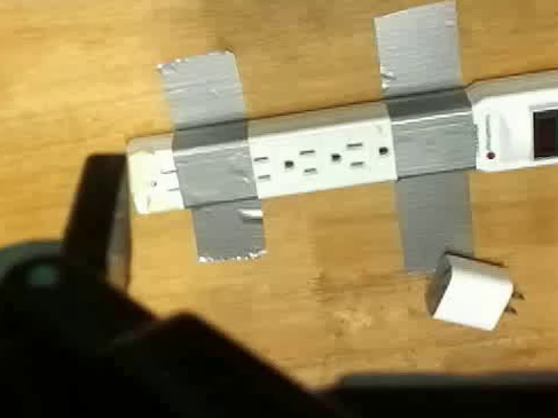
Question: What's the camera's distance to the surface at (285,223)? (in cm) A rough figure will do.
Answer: 56 cm

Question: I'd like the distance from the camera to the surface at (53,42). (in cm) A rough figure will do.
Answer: 51 cm

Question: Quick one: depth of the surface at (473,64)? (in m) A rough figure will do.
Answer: 0.51 m

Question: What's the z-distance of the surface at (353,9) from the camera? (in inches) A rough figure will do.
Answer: 20 in

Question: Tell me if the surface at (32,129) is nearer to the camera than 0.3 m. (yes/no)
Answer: no

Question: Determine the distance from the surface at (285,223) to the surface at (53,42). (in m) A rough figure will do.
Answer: 0.19 m

